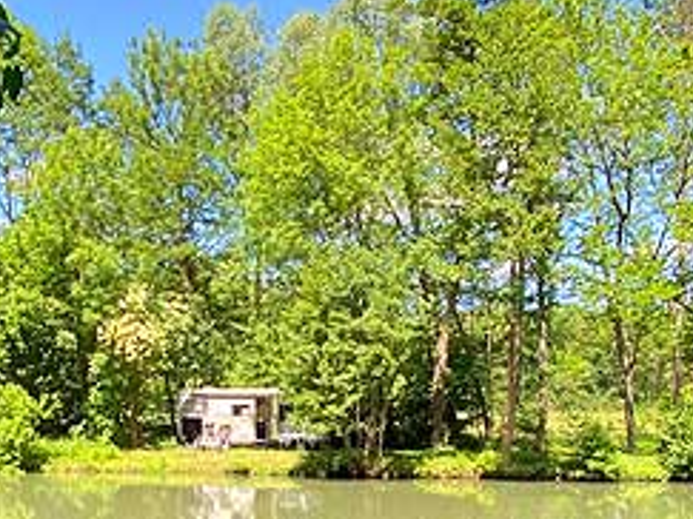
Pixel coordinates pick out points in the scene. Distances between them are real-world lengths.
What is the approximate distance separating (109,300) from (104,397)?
2.39 metres

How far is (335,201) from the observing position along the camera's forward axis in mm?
22970

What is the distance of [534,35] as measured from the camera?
21.5 metres

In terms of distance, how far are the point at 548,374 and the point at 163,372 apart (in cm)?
938

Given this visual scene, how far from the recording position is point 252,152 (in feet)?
77.4

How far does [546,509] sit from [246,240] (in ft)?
38.2

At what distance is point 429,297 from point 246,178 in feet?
18.0

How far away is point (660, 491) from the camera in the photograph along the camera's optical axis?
1879 cm

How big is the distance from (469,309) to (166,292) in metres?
7.90

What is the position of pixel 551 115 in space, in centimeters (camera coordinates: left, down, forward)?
(-416, -285, 2150)

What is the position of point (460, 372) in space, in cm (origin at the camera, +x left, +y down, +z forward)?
(-276, 284, 2444)

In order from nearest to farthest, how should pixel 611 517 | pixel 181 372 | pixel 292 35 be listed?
pixel 611 517
pixel 181 372
pixel 292 35

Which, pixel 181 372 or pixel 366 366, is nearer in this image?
pixel 366 366

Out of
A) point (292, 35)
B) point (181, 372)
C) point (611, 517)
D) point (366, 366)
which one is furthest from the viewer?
point (292, 35)

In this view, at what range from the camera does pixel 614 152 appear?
890 inches

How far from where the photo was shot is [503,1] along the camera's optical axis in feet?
75.1

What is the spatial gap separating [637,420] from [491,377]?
12.1 feet

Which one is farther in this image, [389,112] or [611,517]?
[389,112]

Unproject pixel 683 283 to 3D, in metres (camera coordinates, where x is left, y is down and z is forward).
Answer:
(-7.34, 0.65, 22.63)

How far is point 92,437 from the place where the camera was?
912 inches

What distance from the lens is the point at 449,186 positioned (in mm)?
22165

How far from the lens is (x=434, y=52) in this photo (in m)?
22.8
